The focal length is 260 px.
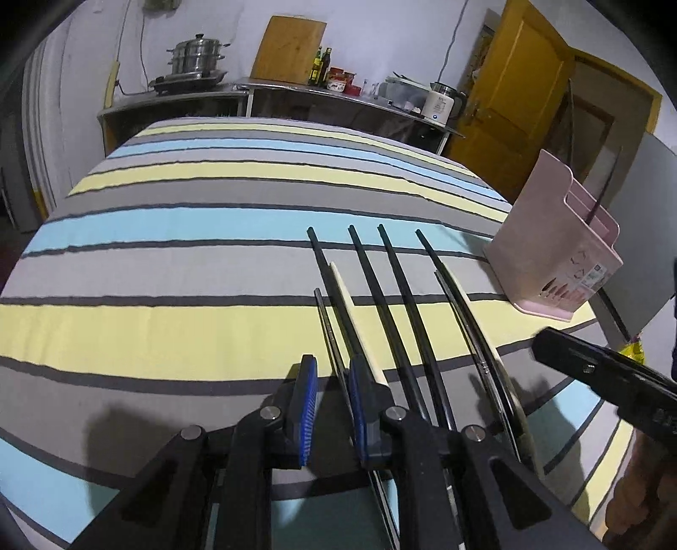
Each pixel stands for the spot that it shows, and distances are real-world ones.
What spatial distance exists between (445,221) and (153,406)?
32.0cm

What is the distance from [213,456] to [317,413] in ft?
0.196

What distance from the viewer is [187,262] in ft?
0.500

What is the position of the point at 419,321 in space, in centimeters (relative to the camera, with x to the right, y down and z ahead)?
(5.5, 1.7, 16.5)

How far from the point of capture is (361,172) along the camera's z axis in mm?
312

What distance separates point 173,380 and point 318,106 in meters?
1.557

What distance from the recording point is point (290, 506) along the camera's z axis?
82mm

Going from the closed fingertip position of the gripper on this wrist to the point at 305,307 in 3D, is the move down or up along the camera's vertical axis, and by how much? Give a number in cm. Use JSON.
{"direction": "up", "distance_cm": 2.8}

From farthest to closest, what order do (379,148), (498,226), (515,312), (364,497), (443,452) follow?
1. (379,148)
2. (498,226)
3. (515,312)
4. (364,497)
5. (443,452)

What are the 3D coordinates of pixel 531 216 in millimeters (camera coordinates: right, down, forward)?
(191, -77, 192)

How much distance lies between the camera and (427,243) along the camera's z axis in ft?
0.765

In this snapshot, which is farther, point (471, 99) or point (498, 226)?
point (471, 99)

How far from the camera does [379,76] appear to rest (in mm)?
1135

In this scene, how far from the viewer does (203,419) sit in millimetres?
98

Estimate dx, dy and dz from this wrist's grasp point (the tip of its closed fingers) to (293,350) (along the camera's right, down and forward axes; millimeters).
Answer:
(-22, -6, 3)

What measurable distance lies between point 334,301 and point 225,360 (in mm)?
75

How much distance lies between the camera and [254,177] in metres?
0.242

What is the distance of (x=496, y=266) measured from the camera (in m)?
0.239

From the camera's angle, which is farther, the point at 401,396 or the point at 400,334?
the point at 400,334

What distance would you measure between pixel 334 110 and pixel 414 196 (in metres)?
1.335

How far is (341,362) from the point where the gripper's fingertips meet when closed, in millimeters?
6

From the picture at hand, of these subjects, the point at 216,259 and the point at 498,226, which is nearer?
the point at 216,259

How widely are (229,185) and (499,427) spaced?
0.980 feet

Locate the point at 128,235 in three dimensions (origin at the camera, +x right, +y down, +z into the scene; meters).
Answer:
(-0.164, -0.048, 0.153)

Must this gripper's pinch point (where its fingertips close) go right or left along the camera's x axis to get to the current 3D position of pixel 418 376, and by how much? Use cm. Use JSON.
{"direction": "right", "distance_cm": 4.8}

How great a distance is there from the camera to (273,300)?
0.151 metres

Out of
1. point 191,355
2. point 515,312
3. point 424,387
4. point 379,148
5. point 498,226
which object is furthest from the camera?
point 379,148
